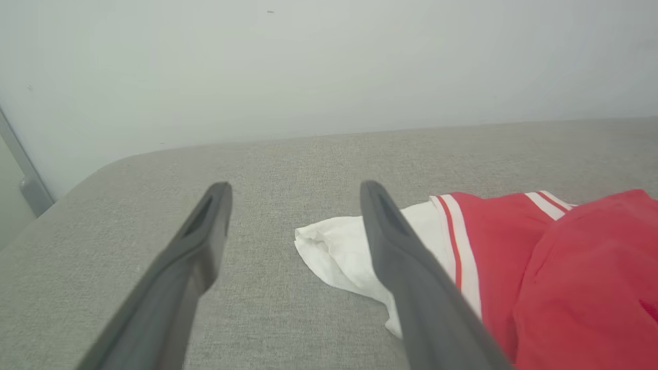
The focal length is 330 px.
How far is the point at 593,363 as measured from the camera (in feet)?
0.498

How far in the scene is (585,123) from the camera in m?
0.446

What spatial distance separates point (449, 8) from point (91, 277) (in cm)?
60.7

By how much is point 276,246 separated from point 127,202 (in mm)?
206

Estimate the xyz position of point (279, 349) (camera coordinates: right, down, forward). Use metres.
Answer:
(-0.032, 0.103, 0.207)

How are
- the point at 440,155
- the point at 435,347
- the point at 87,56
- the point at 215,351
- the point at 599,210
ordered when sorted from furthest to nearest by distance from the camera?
the point at 87,56 → the point at 440,155 → the point at 599,210 → the point at 215,351 → the point at 435,347

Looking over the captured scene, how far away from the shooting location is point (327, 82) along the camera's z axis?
595mm

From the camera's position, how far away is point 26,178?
678 millimetres

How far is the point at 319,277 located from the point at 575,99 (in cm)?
63.8

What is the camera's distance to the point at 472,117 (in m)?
0.634

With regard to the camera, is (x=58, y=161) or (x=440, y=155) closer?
(x=440, y=155)

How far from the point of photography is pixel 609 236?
212 millimetres

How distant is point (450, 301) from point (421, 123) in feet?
2.000

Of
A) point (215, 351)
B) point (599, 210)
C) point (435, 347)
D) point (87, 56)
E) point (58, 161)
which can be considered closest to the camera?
point (435, 347)

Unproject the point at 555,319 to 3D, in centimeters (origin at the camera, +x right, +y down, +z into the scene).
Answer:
(11.7, 7.0, 17.5)

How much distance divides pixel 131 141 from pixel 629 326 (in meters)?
0.775

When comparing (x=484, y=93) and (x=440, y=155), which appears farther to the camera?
(x=484, y=93)

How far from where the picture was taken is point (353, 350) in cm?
20.4

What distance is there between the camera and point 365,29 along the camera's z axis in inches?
21.47

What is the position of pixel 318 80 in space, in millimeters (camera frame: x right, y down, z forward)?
(-21, -193, 594)

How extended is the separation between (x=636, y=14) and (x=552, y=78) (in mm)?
157

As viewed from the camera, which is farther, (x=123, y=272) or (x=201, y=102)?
(x=201, y=102)

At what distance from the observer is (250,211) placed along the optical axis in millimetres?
319
